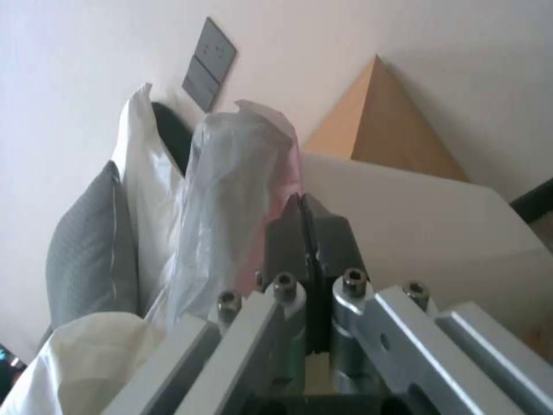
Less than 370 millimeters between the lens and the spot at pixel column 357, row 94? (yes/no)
No
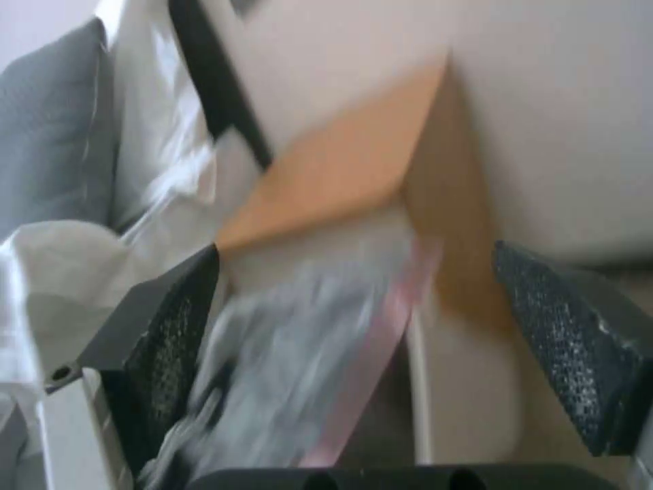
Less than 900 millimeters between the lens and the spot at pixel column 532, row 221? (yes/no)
Yes
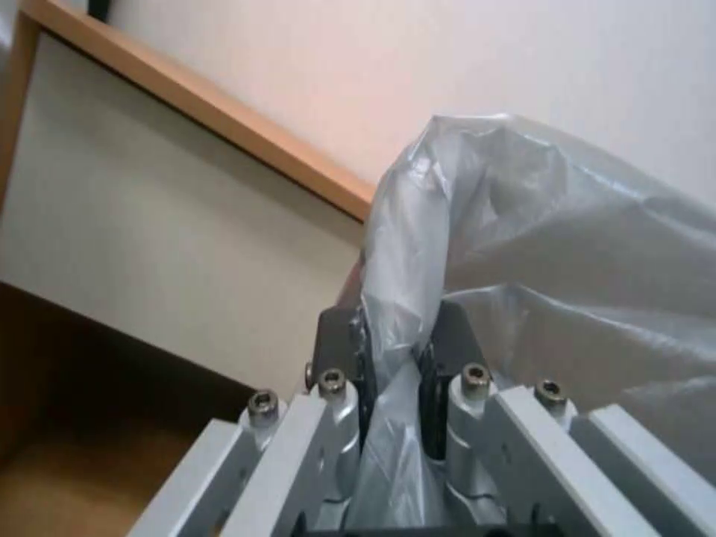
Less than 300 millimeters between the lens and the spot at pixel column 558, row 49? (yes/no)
No
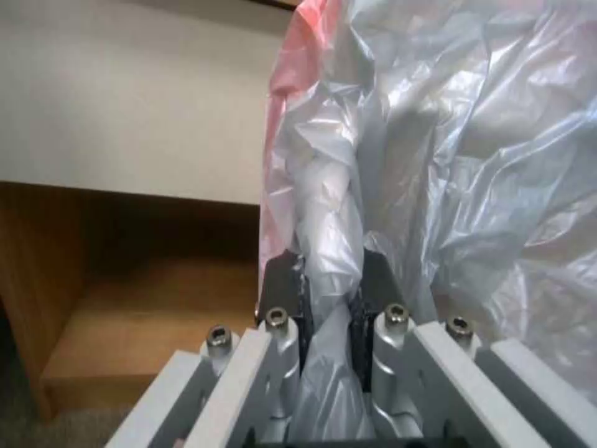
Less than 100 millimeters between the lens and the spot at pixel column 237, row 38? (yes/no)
No
